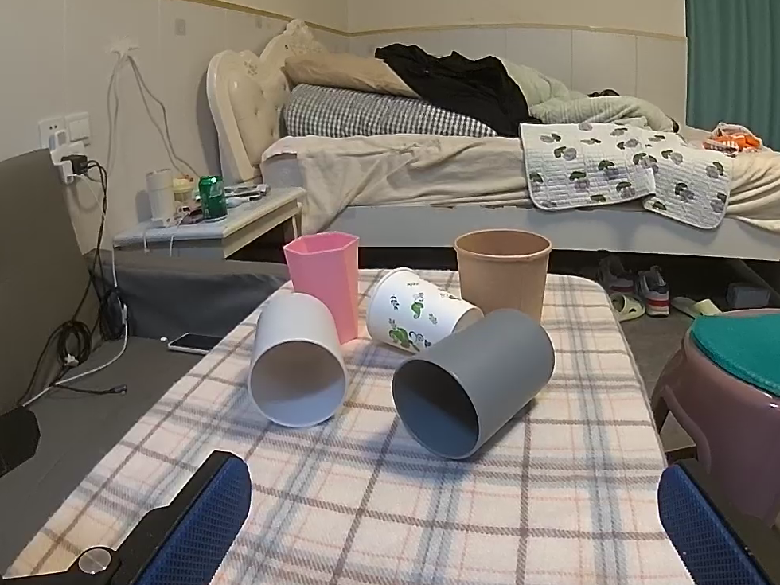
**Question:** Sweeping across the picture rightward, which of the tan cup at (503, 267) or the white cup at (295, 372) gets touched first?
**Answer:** the white cup

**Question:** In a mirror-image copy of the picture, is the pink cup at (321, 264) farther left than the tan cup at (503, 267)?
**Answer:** no

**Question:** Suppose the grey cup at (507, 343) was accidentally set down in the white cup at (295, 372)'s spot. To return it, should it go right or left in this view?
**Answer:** right

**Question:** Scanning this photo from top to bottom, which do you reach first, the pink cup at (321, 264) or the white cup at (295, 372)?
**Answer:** the pink cup

